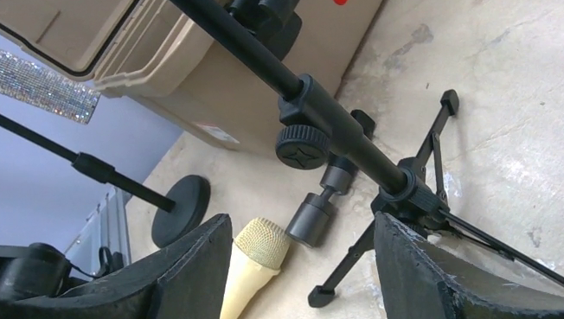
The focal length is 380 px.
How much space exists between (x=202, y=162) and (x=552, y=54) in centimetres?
43.8

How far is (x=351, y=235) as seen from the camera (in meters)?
0.299

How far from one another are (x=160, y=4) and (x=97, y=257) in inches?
16.69

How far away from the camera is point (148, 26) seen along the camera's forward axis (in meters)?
0.473

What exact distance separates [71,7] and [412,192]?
47.8 centimetres

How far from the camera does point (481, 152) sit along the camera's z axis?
256mm

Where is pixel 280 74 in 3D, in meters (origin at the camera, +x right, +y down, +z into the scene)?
(0.000, -0.033, 0.147)

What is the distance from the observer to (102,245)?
2.172ft

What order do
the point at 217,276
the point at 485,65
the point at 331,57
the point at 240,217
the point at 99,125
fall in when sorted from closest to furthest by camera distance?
the point at 217,276 → the point at 485,65 → the point at 331,57 → the point at 240,217 → the point at 99,125

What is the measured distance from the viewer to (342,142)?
169 mm

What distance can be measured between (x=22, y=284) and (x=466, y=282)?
0.480 metres

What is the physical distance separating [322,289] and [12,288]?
1.148ft

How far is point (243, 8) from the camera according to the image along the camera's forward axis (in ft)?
0.959

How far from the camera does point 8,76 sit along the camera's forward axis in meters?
0.361

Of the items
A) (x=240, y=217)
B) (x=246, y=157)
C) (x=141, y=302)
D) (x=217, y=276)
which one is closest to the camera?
(x=141, y=302)

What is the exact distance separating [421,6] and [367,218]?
240 mm

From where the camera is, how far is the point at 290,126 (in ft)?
0.496

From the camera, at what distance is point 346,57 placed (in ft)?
1.329

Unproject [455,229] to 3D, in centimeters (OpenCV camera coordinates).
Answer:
(11.0, 4.4, 22.9)

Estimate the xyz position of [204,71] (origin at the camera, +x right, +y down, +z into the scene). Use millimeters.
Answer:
(-61, -69, 304)

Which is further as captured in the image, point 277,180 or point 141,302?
point 277,180

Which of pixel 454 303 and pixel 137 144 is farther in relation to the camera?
pixel 137 144
